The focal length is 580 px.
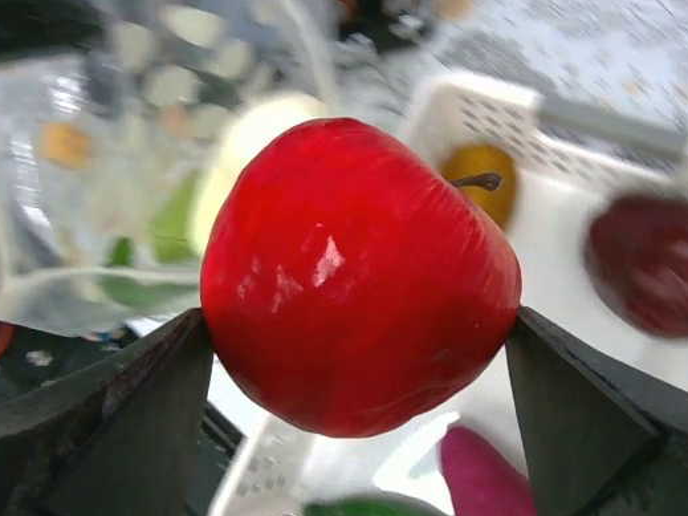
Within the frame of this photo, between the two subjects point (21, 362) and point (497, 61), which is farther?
point (21, 362)

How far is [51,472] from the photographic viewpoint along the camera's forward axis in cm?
7.2

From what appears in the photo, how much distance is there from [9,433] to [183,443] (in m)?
0.05

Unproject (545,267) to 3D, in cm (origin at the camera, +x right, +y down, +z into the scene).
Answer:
(12.9, 0.6, 36.3)

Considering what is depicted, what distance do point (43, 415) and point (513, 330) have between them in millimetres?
98

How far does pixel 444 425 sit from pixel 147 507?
0.928 feet

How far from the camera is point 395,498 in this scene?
0.36 meters

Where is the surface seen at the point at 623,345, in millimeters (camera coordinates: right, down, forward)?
(168, 52, 338)

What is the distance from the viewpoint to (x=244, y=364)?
0.405 ft

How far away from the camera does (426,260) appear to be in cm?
11.4

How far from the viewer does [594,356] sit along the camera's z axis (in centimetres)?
10.3

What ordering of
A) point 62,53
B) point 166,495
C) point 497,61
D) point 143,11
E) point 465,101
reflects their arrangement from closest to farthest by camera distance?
point 166,495 < point 62,53 < point 465,101 < point 497,61 < point 143,11

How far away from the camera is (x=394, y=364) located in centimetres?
11.7

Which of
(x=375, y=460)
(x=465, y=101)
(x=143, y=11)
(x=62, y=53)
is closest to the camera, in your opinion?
(x=62, y=53)

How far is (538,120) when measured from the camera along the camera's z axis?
0.31 meters

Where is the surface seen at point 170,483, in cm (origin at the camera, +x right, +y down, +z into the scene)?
(-3.4, 4.4, 11.3)

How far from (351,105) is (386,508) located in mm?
285

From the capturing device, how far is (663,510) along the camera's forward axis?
68 mm

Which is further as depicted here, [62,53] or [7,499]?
[62,53]

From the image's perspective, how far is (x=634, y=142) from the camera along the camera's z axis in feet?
0.93

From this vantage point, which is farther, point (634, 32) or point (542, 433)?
point (634, 32)

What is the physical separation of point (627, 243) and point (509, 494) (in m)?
0.15
